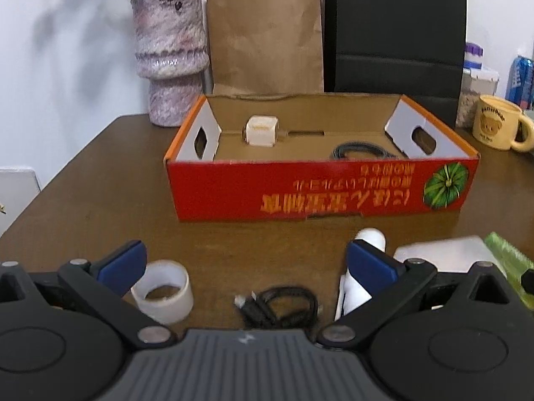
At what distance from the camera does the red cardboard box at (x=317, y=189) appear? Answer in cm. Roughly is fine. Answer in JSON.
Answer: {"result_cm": 29}
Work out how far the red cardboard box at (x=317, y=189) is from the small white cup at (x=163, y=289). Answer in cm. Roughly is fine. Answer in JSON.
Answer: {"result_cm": 16}
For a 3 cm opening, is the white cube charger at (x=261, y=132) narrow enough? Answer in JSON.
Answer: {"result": false}
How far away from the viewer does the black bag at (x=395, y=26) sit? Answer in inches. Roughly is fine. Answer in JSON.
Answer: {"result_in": 18}
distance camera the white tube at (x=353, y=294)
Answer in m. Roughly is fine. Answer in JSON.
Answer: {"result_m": 0.20}
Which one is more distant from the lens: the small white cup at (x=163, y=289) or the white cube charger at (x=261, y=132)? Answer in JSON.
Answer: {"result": "white cube charger"}
